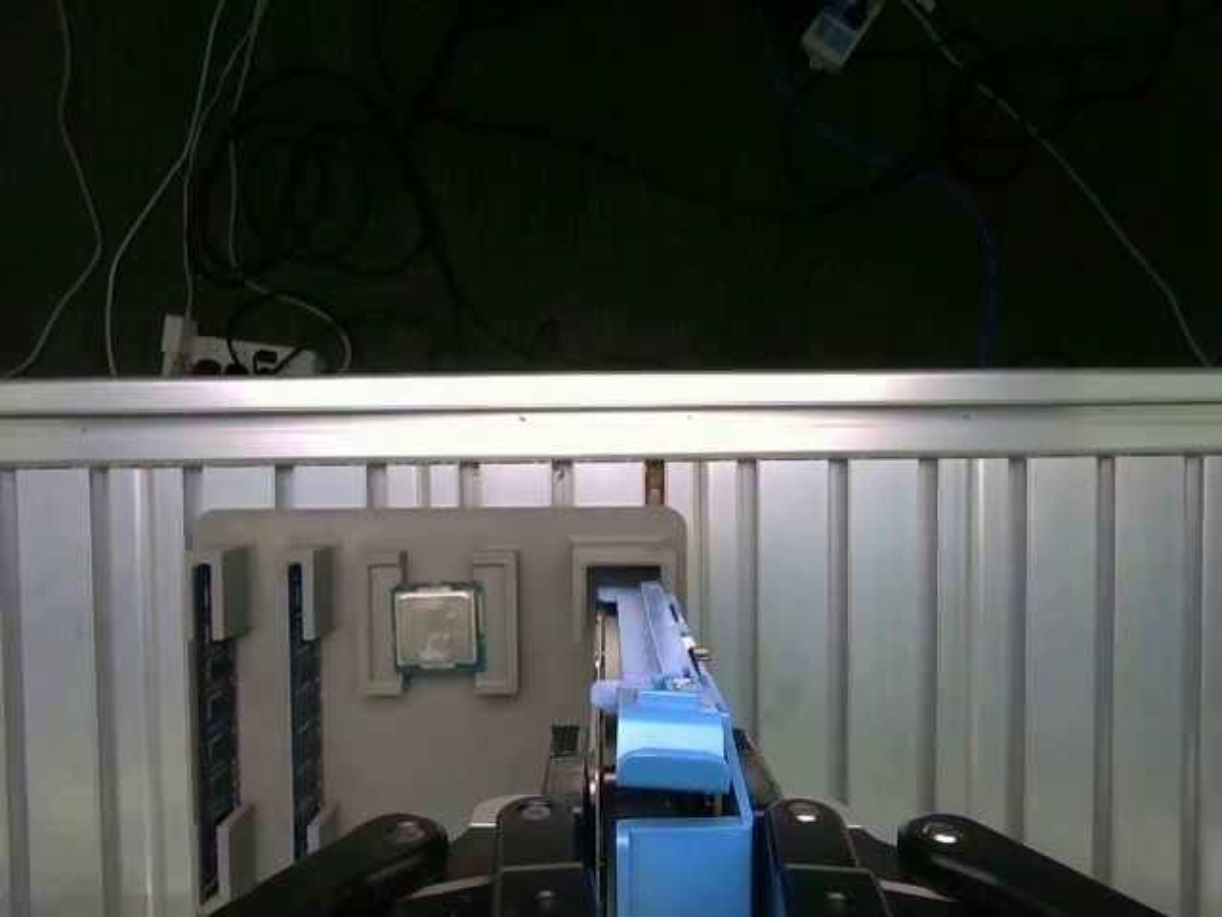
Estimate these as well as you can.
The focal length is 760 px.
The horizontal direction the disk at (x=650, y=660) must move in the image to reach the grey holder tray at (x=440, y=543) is left.
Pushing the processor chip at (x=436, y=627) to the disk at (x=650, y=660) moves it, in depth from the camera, closer
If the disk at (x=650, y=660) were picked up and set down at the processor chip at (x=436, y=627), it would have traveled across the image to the left.
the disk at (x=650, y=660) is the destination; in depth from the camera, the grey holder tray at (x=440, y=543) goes closer
